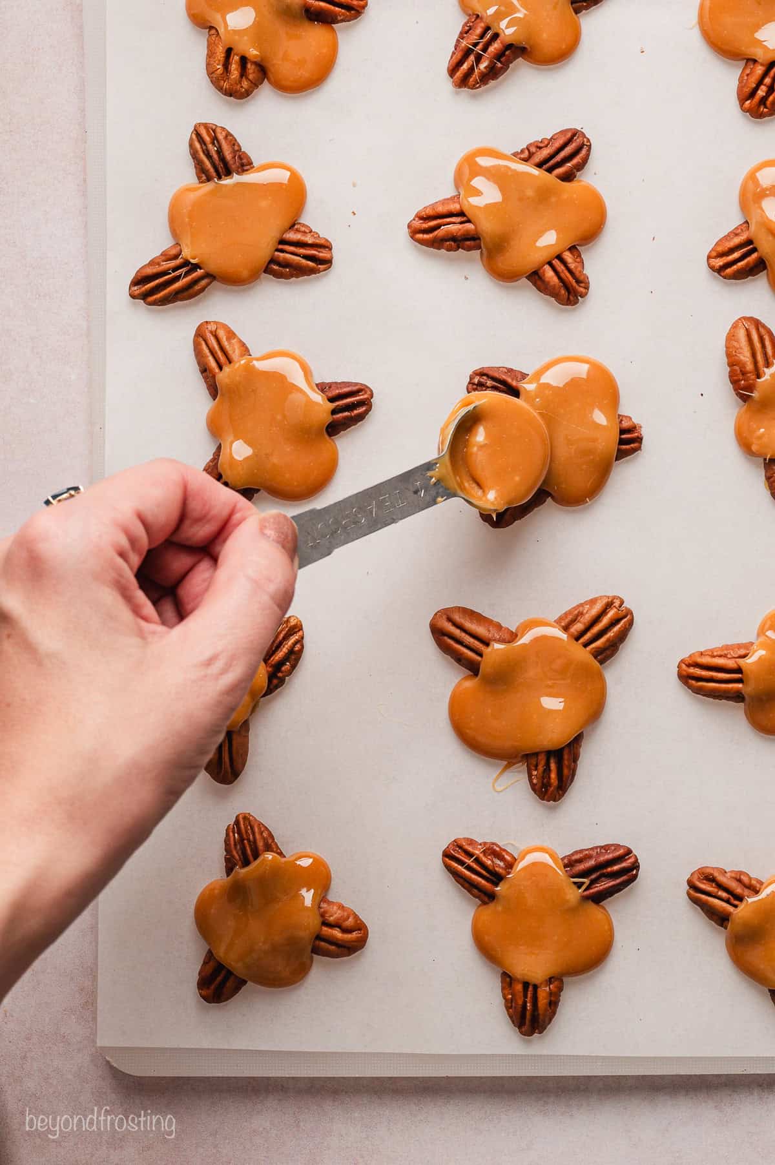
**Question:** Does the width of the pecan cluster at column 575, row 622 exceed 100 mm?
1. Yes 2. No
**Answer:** 2

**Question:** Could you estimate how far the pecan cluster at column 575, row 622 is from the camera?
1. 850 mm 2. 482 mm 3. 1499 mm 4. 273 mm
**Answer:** 2

